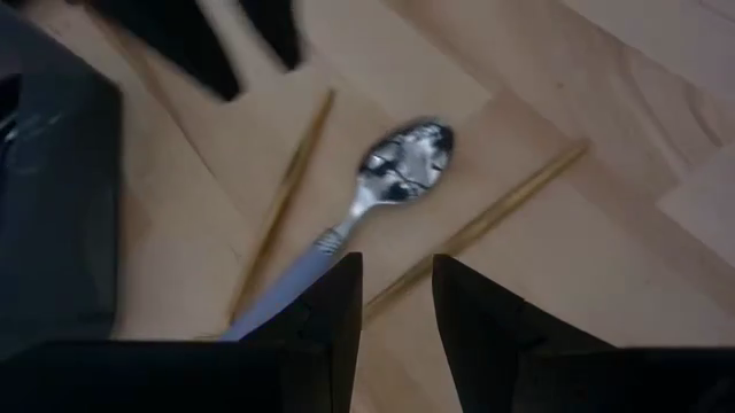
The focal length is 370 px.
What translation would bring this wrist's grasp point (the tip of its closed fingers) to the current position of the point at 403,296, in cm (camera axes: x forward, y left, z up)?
(5.1, -0.4, -1.8)

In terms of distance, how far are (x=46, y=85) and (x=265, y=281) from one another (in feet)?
0.51

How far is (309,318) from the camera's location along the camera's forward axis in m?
0.07

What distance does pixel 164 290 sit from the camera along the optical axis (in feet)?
0.65

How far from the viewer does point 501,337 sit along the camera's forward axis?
0.06 m

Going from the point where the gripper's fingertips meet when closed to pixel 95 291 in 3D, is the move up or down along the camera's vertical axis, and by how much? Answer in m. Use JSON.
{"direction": "down", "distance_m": 0.026}

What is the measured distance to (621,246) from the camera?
0.14 meters

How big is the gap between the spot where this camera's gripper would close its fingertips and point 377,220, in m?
0.06

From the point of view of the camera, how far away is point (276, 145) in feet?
0.64

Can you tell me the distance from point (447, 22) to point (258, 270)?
0.501 feet

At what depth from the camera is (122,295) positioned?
204 mm

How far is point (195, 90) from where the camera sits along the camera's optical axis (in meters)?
0.22

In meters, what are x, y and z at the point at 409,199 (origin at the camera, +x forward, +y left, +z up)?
(0.166, -0.018, 0.005)

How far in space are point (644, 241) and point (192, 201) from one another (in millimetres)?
212

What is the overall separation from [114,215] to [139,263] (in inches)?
1.30

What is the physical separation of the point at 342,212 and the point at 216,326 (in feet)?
0.28

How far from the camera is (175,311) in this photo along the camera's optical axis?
0.19 meters

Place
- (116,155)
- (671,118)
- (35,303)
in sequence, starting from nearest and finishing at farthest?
(671,118) < (35,303) < (116,155)

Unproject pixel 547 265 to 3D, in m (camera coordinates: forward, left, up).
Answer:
(0.147, -0.070, -0.022)

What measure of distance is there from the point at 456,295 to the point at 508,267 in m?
0.07

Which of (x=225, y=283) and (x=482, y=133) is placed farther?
(x=225, y=283)

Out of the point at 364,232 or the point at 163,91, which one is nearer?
the point at 364,232

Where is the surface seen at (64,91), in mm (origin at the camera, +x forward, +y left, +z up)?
(198, 165, 64)

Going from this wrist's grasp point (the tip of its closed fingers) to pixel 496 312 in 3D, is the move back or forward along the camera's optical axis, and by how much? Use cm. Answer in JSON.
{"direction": "back", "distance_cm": 4.0}

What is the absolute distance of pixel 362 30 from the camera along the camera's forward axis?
0.636 ft

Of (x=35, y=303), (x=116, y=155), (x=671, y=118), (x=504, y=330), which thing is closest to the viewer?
(x=504, y=330)

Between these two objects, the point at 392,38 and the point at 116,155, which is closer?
the point at 392,38
